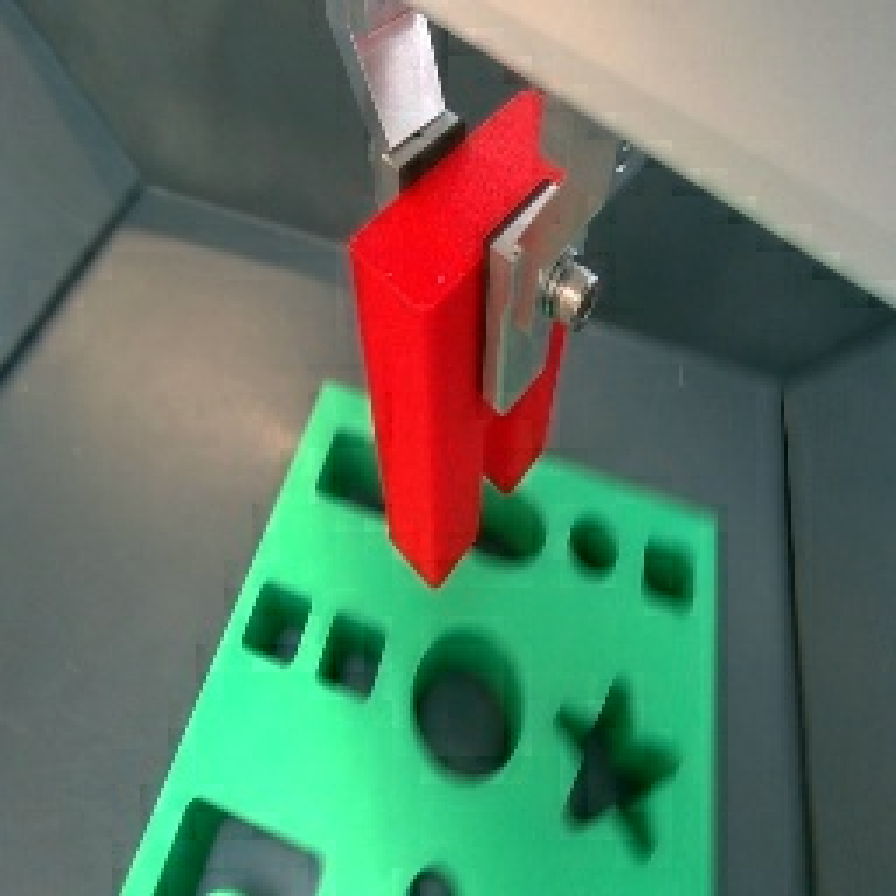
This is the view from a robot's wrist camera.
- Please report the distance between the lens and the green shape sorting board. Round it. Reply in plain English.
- About 25cm.
